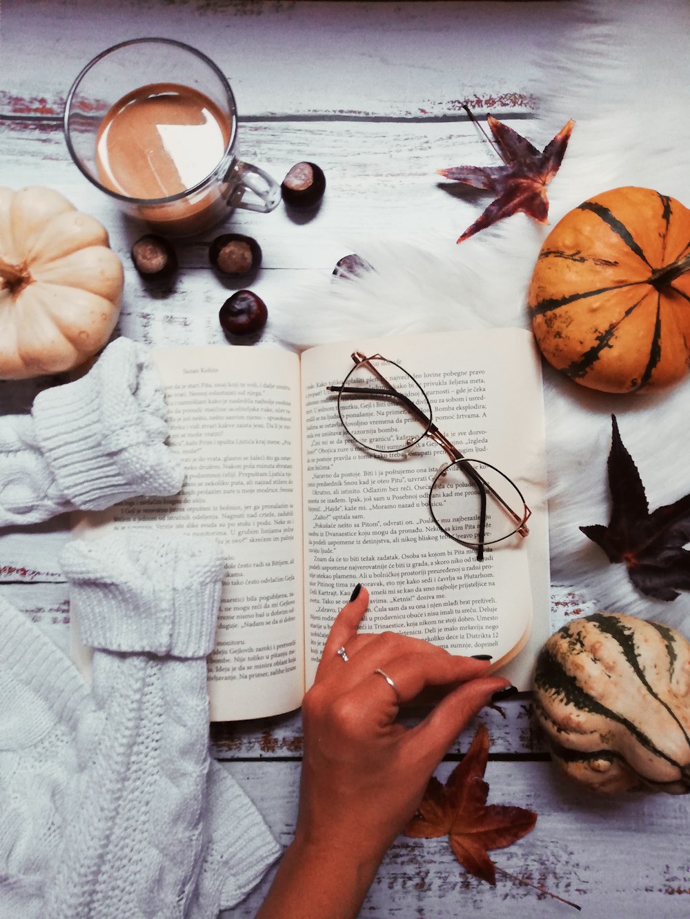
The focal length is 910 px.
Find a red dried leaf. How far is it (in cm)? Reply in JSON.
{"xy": [469, 813], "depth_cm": 49.4}
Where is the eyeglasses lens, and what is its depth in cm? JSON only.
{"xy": [468, 502], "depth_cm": 48.9}
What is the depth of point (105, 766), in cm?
45.8
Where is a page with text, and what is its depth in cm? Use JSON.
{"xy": [240, 512], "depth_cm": 48.7}
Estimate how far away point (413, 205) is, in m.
0.52
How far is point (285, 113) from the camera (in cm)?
52.6
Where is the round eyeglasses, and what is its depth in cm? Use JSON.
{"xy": [403, 427], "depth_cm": 49.2}
